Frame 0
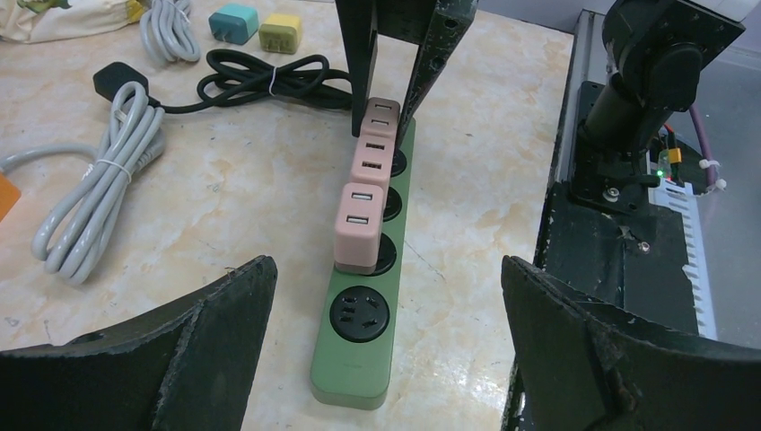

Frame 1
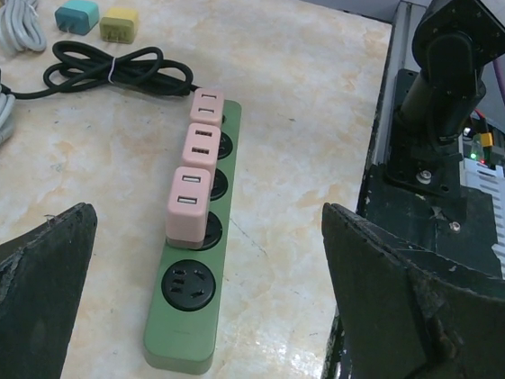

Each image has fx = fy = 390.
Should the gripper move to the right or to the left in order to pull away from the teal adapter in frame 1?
right

